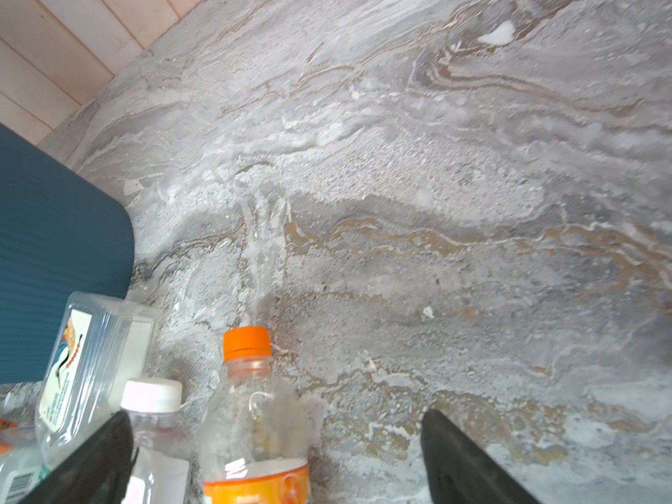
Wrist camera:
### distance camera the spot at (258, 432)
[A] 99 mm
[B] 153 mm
B

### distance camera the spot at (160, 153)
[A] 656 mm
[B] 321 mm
B

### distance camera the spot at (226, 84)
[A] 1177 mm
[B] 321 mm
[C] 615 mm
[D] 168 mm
B

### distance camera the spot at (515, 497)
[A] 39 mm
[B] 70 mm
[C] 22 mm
B

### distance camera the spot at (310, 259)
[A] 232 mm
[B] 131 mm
A

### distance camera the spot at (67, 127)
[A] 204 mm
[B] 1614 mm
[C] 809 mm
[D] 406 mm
D

